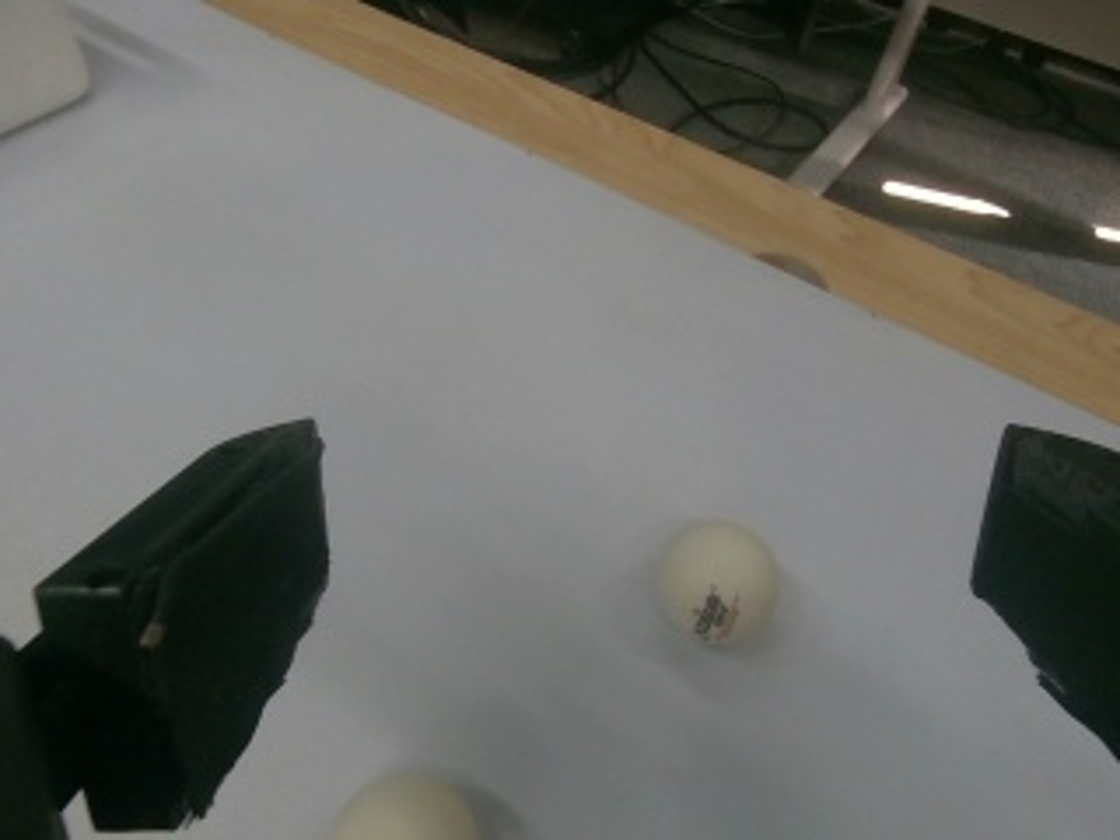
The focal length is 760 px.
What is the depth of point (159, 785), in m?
0.06
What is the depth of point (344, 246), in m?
0.36
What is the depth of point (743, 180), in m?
0.45
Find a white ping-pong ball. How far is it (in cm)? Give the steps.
Pixel: (719, 572)
Edges: (659, 582), (778, 582)
Size in the image = 778 − 659 = 119 px
Physical size ≈ 3.7 cm
Depth = focal length × physical size / size in the image = 760 × 3.7 / 119 = 23.6 cm
